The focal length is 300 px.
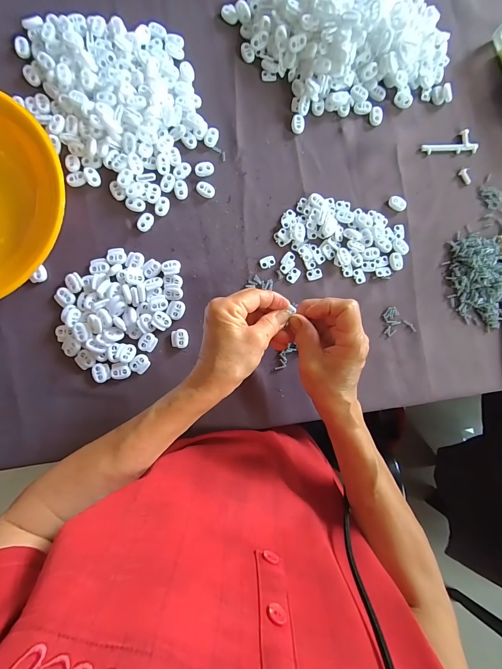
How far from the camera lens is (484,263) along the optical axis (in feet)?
1.25

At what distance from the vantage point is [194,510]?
24.6 cm

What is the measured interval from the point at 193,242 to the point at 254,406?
210 millimetres

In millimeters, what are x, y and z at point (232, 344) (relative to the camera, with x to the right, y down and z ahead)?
(-15, 8, 253)

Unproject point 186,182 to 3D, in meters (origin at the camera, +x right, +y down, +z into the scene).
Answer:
(-0.078, -0.183, 0.361)

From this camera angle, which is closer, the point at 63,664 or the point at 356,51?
the point at 63,664

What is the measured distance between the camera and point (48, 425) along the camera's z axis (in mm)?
336

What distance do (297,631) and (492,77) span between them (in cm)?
64.6

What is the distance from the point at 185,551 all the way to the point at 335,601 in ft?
0.39

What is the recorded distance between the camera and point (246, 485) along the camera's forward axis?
0.29m

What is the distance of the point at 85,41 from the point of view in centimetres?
35.0

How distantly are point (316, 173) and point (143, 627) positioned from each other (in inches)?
17.36

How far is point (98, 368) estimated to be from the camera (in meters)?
0.34

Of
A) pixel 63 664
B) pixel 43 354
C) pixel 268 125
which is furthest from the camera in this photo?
pixel 268 125

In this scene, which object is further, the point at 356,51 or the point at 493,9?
the point at 493,9

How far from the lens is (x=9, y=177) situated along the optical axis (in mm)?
331

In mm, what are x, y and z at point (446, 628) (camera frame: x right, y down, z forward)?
(172, 260, 265)

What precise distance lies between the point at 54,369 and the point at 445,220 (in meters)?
0.52

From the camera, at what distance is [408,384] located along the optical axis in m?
0.38

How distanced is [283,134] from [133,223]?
0.22 metres

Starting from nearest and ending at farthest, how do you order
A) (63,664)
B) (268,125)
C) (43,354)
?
(63,664)
(43,354)
(268,125)

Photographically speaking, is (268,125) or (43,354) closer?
(43,354)

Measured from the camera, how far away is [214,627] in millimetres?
168
